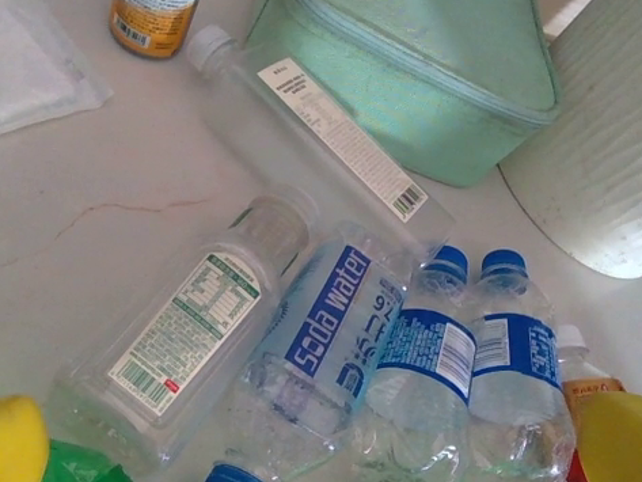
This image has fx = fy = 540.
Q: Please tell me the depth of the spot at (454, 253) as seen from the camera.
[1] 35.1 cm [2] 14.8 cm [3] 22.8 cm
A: 1
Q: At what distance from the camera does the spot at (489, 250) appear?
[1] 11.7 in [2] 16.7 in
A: 2
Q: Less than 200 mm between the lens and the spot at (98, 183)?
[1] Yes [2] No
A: 2
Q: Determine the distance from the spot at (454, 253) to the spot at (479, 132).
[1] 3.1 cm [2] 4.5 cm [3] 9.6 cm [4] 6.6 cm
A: 3
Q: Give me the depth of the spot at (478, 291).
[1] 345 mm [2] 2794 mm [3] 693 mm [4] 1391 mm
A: 1
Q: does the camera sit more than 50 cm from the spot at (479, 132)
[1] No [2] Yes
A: 1
